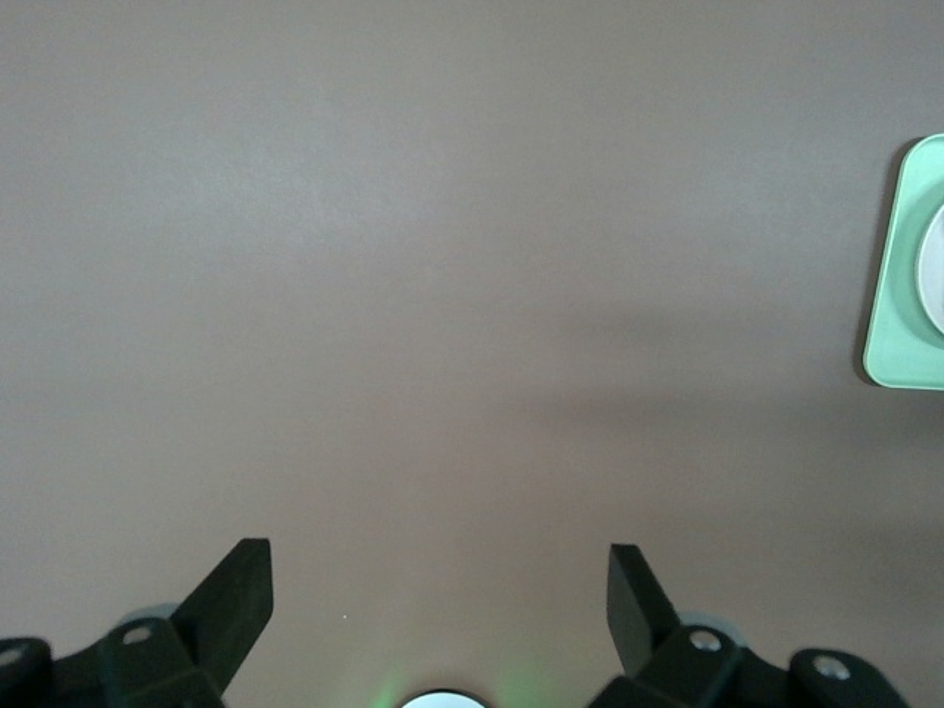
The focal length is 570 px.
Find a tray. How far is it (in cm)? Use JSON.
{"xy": [903, 357], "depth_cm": 62.6}
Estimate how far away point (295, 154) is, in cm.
59.3
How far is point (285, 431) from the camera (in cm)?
65.0
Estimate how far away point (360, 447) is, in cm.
65.3
